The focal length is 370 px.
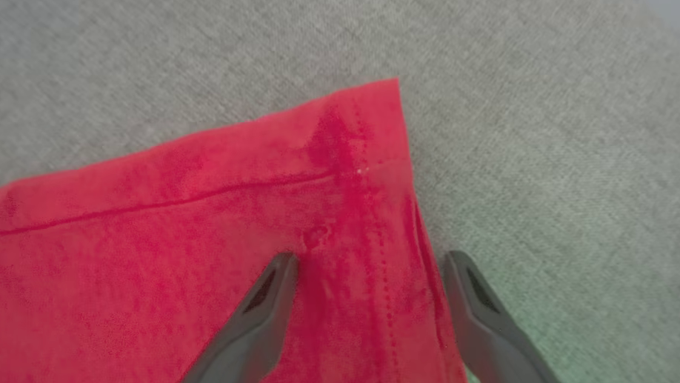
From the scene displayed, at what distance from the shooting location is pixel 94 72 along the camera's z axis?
127 millimetres

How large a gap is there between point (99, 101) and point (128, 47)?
21 mm

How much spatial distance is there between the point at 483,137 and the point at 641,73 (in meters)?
0.06

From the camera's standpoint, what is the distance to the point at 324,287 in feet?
0.36

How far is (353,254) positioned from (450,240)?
0.03 meters

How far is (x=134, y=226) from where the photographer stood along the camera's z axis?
0.12m

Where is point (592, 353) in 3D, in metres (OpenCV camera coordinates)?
(0.078, 0.050, 0.107)

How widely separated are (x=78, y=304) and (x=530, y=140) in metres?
0.15

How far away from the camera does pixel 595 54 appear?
0.12m

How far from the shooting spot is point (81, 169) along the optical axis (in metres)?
0.12

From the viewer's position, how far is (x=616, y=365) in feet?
0.35

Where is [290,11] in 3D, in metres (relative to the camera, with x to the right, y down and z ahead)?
(-0.017, -0.063, 0.130)

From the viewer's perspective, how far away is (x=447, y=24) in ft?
0.42

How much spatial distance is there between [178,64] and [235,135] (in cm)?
3.7

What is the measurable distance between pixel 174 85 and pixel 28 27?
0.197 feet

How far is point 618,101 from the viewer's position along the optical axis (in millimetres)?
121

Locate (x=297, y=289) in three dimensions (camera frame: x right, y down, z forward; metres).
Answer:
(-0.012, 0.029, 0.109)

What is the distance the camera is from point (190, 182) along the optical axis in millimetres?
116
